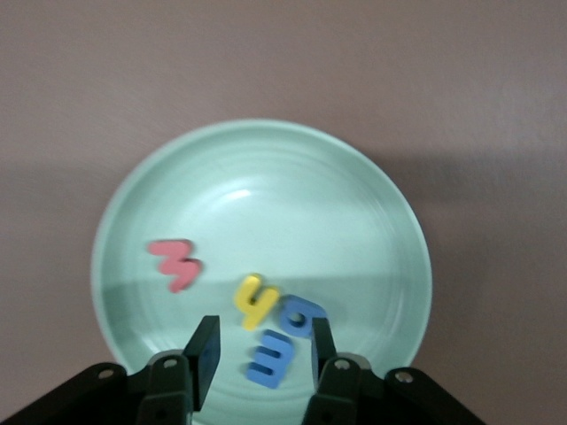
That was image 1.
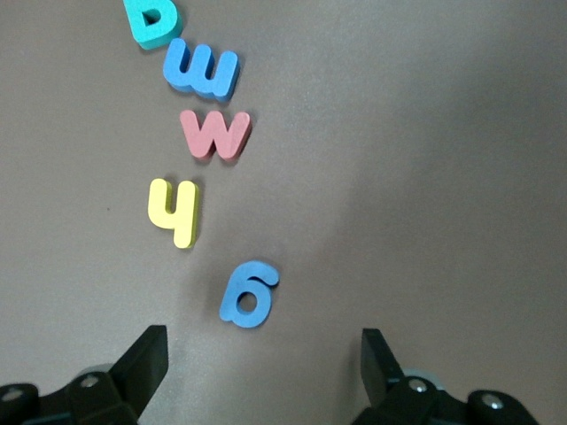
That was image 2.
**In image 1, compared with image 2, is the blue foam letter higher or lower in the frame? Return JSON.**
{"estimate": "lower"}

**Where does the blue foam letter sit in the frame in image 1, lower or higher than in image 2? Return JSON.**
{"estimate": "lower"}

